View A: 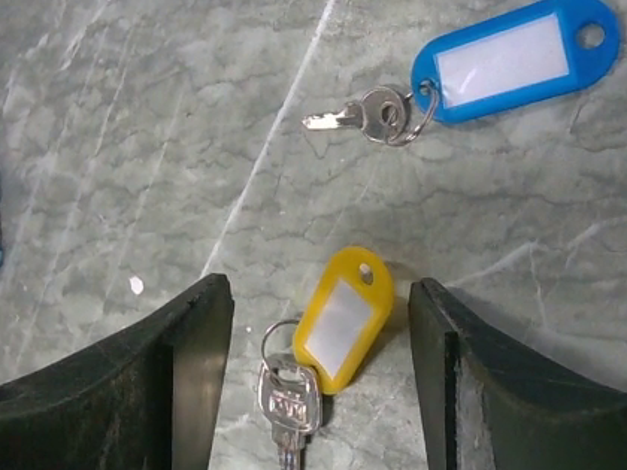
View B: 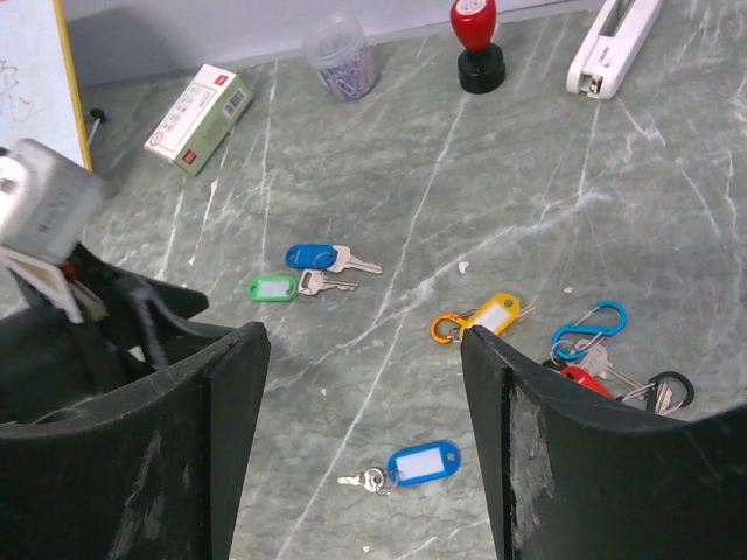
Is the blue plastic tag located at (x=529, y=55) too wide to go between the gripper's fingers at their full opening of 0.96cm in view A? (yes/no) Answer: Yes
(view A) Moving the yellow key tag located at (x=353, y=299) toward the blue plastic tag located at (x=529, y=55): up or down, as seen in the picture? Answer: Up
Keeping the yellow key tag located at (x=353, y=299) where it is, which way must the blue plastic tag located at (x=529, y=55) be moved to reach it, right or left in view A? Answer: Left
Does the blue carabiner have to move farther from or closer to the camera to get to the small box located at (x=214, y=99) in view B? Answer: Farther
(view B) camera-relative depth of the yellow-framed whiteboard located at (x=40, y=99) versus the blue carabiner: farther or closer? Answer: Farther
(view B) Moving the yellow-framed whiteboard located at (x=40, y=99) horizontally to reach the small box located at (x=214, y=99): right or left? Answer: Right
